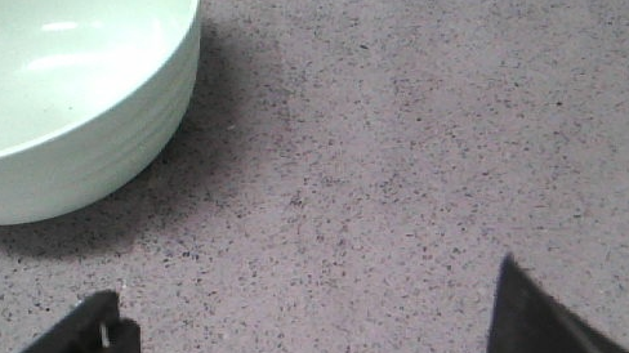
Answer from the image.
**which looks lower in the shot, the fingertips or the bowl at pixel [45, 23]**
the fingertips

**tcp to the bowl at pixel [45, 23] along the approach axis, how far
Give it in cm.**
30.2 cm

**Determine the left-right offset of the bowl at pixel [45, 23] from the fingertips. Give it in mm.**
162 mm to the left

